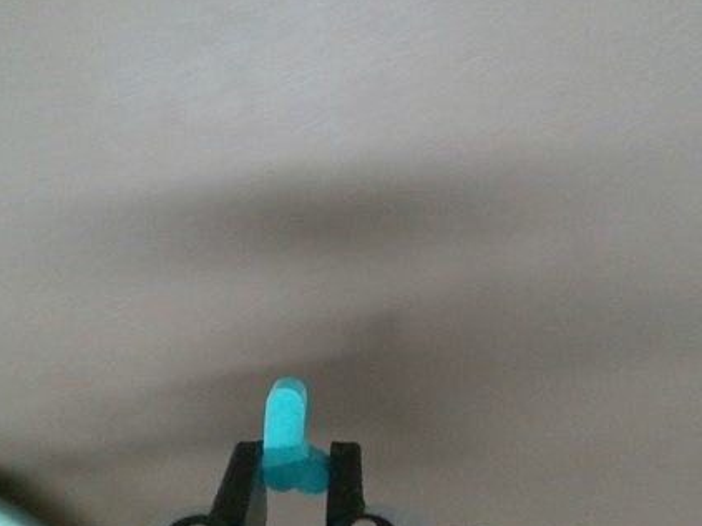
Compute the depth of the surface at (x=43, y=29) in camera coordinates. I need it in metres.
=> 0.219
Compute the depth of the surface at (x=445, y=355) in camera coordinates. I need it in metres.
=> 0.253
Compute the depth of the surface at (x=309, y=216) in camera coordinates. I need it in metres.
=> 0.238
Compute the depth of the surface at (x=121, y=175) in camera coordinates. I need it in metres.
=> 0.231
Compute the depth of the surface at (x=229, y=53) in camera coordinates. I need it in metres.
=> 0.224
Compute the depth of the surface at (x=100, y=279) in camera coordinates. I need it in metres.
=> 0.238
